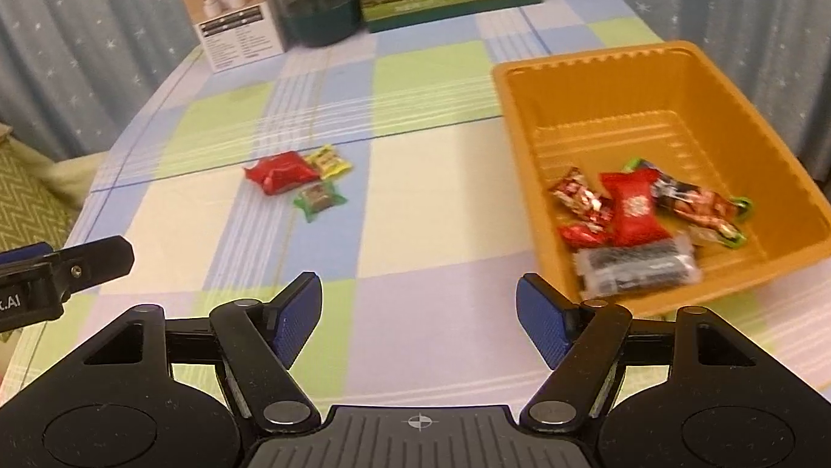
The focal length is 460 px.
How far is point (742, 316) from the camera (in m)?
0.246
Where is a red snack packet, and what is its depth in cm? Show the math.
Pixel: (280, 173)
Edge pixels: (254, 182), (306, 163)
Span in pixels = √((306 - 254)² + (182 - 163)²) = 55 px
Actual span ≈ 5.5 cm
Depth = focal length · actual span / span in pixels = 460 · 5.5 / 55 = 46.0 cm
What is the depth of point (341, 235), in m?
0.387
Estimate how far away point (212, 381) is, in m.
0.272
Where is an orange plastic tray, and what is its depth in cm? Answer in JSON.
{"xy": [657, 102], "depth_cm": 41.2}
